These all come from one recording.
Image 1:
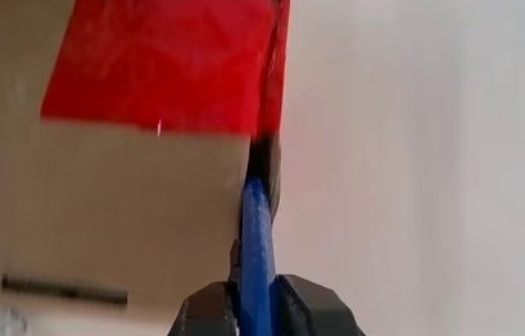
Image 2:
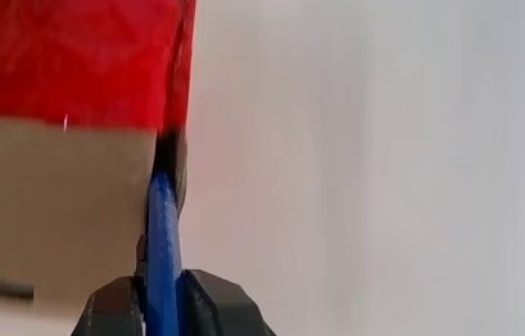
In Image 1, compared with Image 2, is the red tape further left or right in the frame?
Right
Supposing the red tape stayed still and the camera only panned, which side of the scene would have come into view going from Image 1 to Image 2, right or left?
Right
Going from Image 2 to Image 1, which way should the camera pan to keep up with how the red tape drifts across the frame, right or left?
Right
